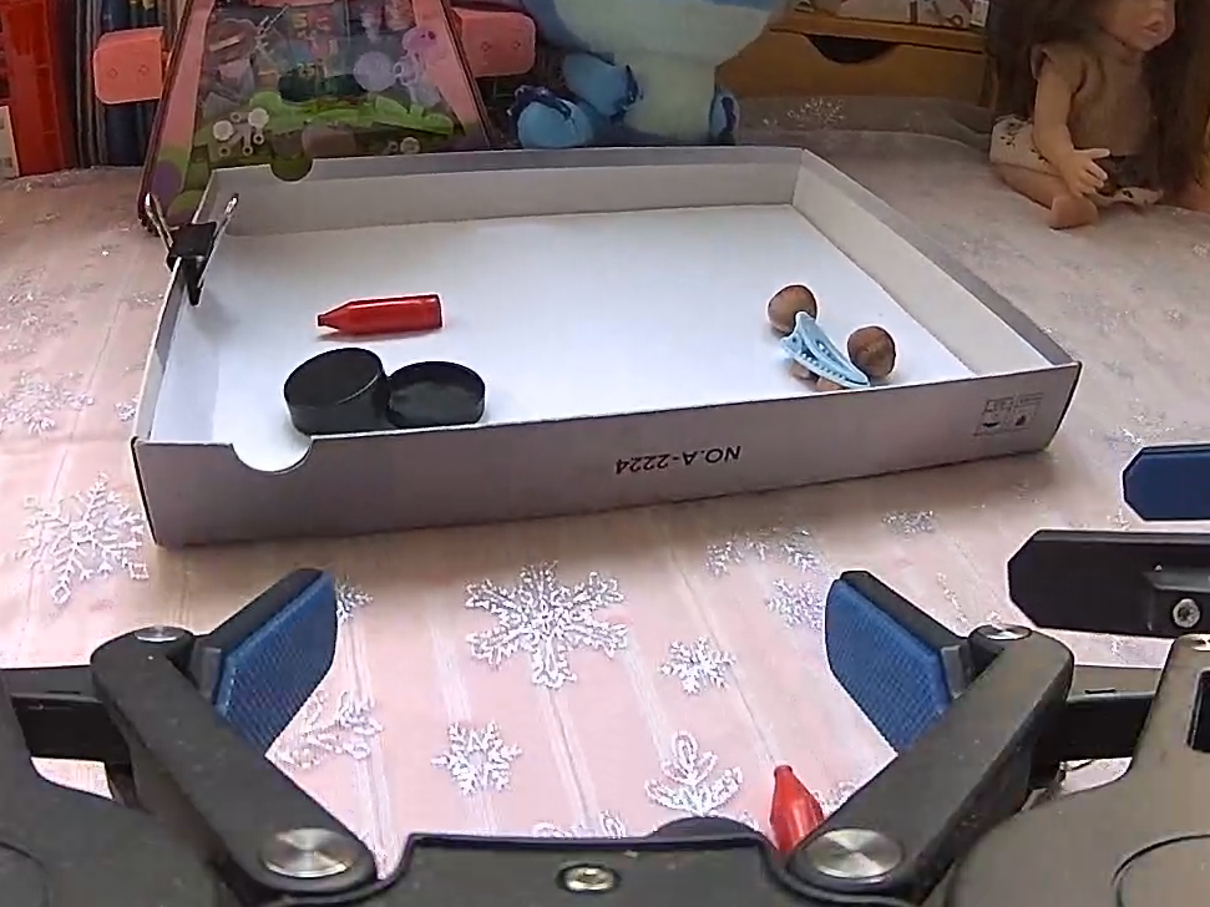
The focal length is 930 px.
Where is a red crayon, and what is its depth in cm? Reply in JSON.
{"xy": [409, 313], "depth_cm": 33.8}
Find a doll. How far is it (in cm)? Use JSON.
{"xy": [1108, 20], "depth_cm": 52.0}
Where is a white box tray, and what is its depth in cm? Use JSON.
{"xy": [603, 285], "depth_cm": 38.8}
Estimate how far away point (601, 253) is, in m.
0.418
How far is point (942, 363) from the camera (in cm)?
35.3
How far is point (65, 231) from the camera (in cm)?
40.4
